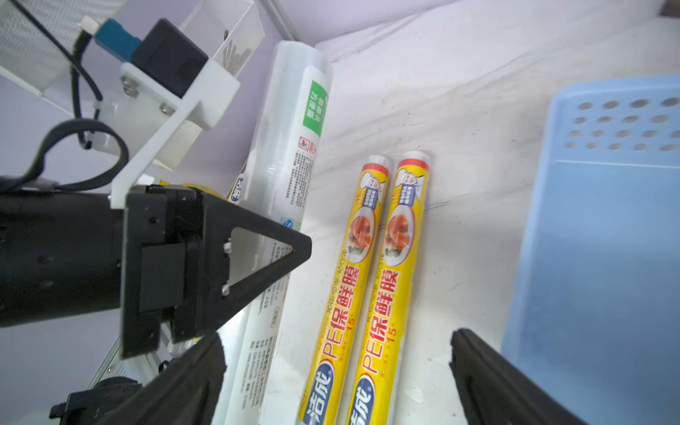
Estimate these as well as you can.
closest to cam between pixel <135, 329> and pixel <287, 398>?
pixel <135, 329>

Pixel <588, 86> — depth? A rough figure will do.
8 inches

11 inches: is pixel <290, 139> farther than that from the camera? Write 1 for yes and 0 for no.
0

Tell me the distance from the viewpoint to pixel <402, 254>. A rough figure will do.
10 inches

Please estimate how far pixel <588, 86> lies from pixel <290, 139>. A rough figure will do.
10 inches

